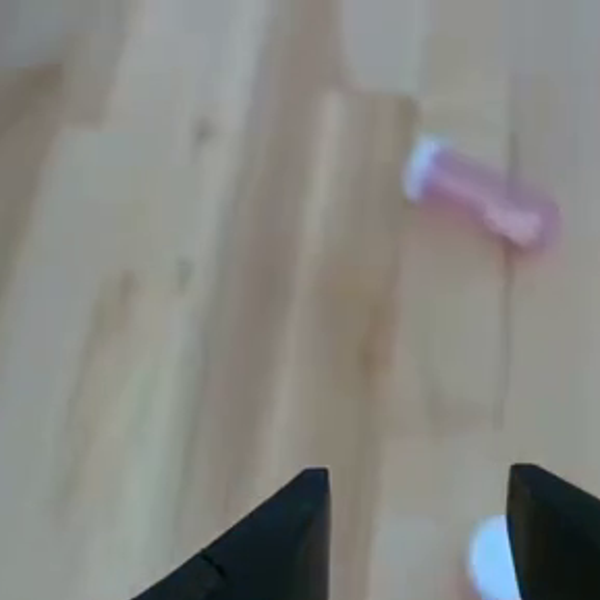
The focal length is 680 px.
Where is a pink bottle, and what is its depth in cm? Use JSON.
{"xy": [453, 183], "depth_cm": 28.6}
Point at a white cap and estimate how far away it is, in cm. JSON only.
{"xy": [495, 580], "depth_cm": 18.7}
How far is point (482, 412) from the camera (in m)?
0.27
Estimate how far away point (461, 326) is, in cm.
27.9
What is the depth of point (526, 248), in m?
0.29
